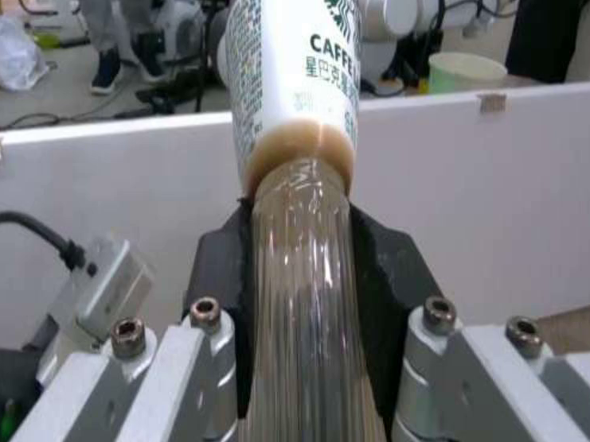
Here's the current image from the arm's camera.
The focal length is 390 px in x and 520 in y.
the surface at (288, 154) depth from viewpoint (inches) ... 4.4
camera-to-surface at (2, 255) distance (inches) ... 17.7
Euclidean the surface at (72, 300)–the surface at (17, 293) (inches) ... 14.3
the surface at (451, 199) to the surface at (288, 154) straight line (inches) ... 23.8
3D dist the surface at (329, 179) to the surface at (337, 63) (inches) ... 1.1
